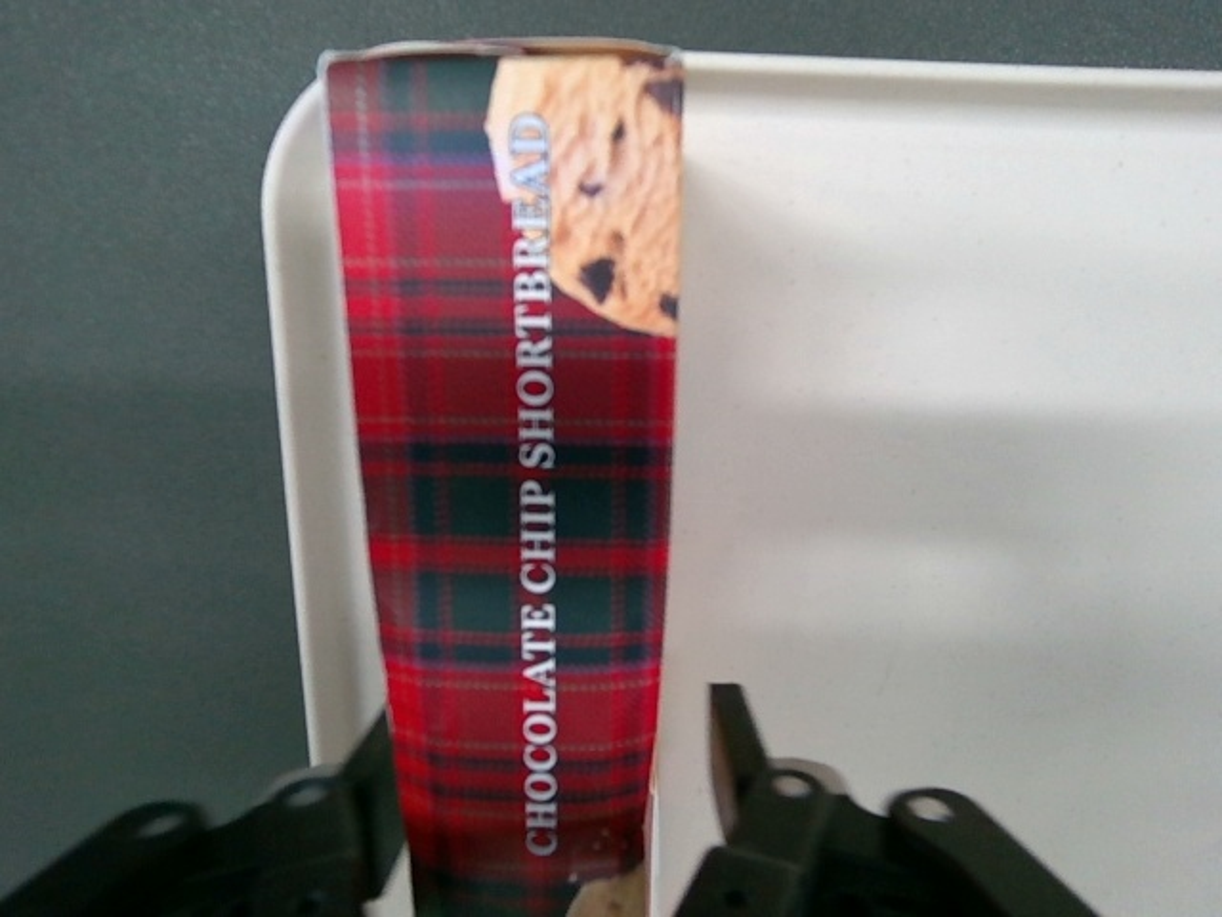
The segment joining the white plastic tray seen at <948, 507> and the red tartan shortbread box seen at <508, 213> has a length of 6 inches.
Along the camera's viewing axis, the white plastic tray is 7 inches out.
